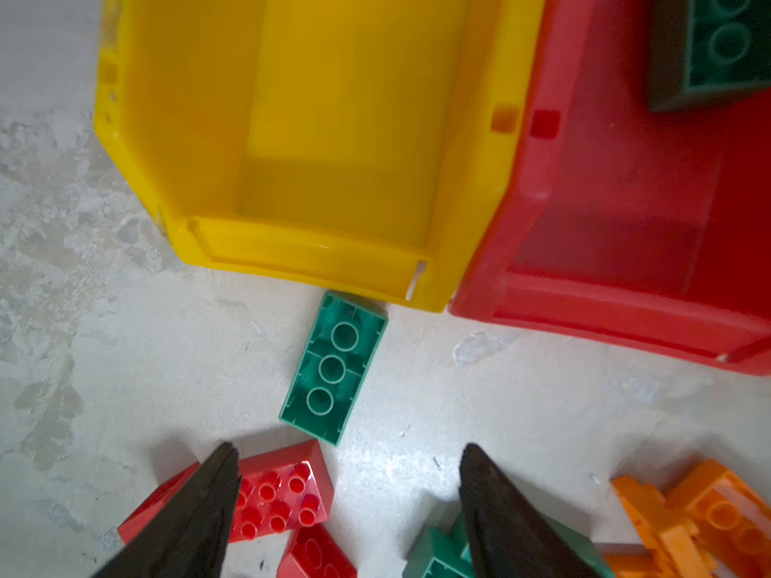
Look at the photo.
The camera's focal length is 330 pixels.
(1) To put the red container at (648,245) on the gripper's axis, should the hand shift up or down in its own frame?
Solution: up
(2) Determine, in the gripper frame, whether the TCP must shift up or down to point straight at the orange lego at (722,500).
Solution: down
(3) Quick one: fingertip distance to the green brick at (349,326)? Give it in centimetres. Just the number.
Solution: 7.1
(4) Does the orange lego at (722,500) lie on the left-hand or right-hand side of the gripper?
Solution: right
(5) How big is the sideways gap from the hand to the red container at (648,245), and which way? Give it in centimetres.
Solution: right 13.8
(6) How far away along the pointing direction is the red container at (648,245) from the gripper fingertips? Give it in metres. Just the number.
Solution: 0.076
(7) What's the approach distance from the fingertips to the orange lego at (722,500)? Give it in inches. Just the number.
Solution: 1.1
